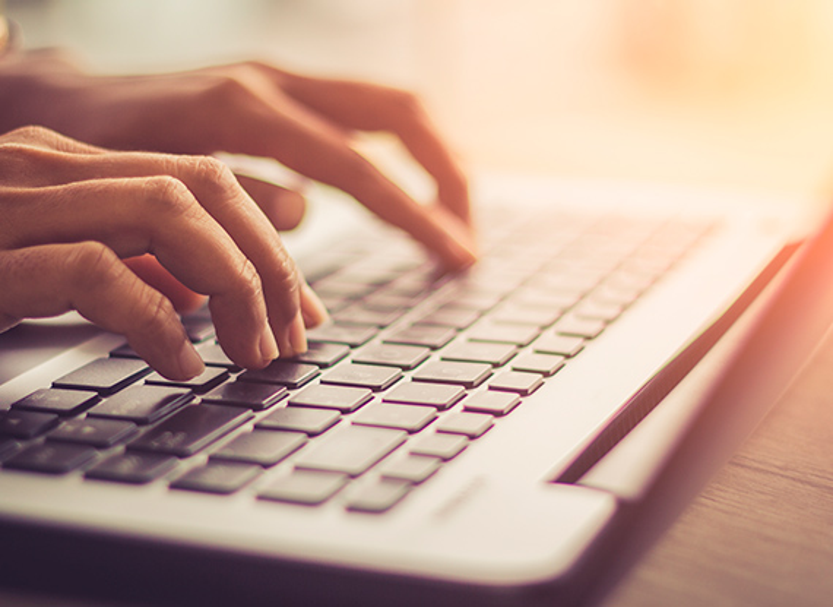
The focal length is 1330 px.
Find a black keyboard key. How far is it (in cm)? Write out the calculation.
Position in the image: (190, 430)
Endpoints: (129, 448), (249, 411)
Size in the image = √((249 − 129)² + (448 − 411)²) = 126 px
Physical size ≈ 2.8 cm
Distance from the camera = focal length × physical size ÷ size in the image = 1330 × 2.8 ÷ 126 = 29.6 cm
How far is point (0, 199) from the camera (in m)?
0.335
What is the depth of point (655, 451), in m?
0.283
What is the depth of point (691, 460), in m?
0.286
